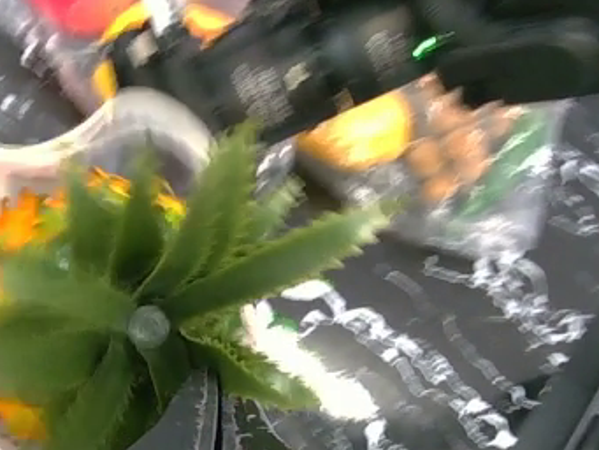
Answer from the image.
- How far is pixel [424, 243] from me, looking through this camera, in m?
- That's 0.526 metres.
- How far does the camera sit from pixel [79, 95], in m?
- That's 0.489 metres.
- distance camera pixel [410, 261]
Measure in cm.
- Looks like 52.0 centimetres.
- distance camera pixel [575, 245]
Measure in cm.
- Estimated at 58.2 centimetres.
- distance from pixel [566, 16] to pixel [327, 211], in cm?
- Just about 26.7 centimetres.
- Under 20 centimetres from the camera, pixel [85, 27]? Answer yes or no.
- no
